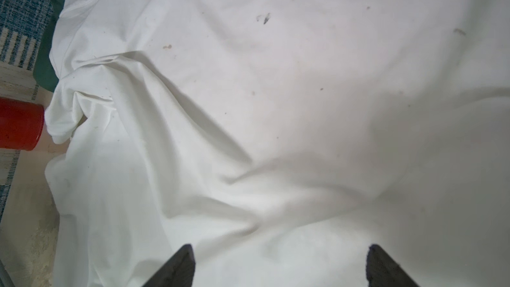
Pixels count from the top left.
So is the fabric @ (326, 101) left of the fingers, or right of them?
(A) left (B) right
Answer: (B)
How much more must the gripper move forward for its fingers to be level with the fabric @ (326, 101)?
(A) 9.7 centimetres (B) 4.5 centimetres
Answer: (A)
